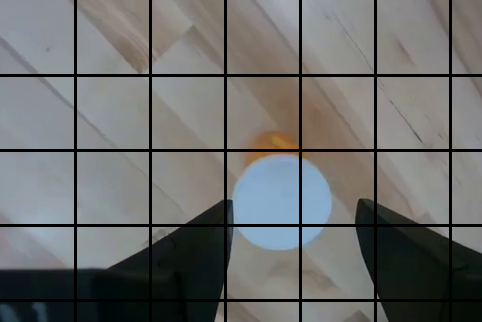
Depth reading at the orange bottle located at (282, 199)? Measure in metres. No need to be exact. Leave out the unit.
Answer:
0.12
